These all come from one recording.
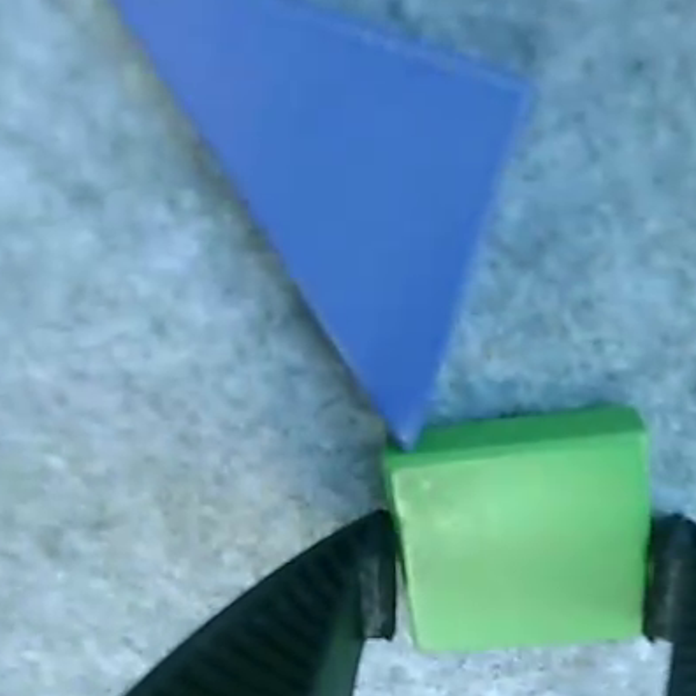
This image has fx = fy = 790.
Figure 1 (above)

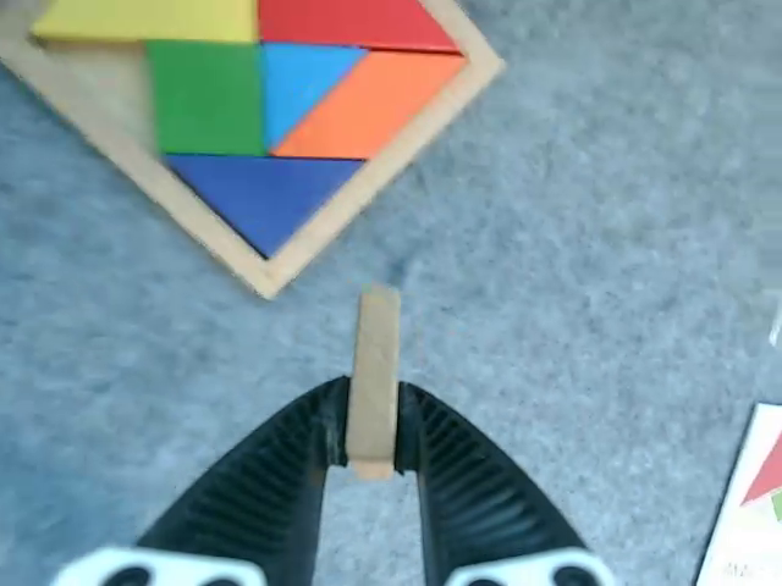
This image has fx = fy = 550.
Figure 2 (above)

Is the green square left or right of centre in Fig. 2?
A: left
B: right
A: left
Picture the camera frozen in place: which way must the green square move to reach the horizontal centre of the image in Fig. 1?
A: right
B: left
B: left
